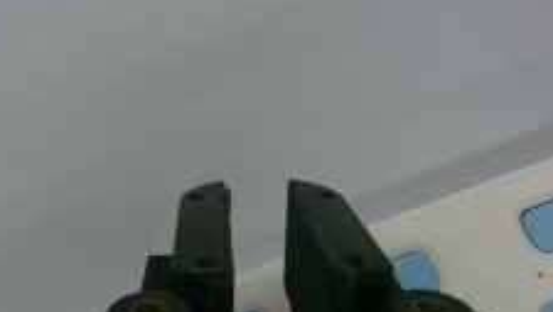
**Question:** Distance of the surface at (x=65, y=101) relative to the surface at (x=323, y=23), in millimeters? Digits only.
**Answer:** 101

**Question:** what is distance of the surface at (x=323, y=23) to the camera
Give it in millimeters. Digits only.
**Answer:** 205

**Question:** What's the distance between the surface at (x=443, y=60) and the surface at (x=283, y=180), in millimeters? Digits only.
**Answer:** 72

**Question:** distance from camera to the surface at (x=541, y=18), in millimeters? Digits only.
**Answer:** 203

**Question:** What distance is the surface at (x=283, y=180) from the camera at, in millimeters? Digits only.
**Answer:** 179

